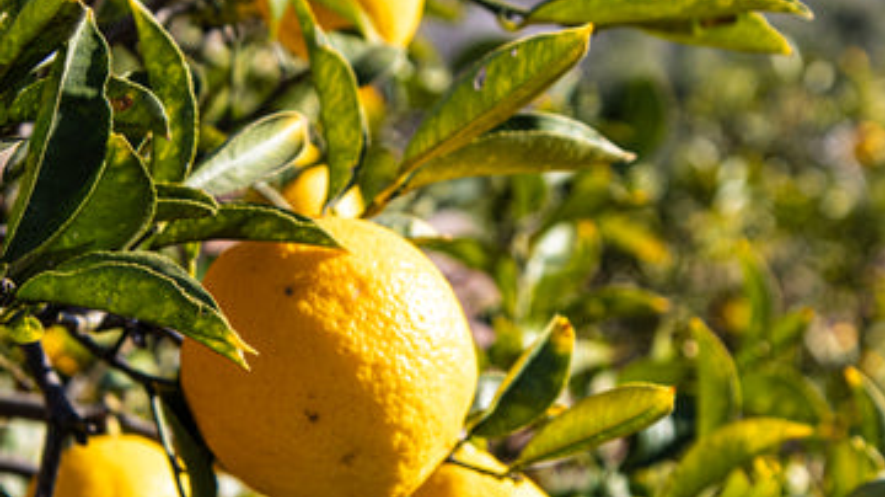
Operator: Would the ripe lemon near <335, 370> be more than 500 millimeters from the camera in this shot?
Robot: No.
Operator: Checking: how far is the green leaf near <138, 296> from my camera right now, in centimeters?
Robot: Estimated at 33.7 centimeters.
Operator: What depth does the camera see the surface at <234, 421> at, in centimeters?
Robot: Estimated at 38.1 centimeters.
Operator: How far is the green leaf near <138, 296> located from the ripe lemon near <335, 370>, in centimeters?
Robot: They're about 5.5 centimeters apart.
